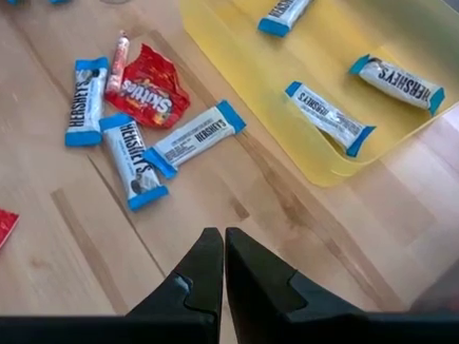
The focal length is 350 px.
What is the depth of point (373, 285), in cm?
27.0
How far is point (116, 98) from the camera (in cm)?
32.4
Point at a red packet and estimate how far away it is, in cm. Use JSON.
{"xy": [151, 98], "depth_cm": 32.0}
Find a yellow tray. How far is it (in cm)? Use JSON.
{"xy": [412, 32], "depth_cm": 34.4}
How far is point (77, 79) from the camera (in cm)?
32.8
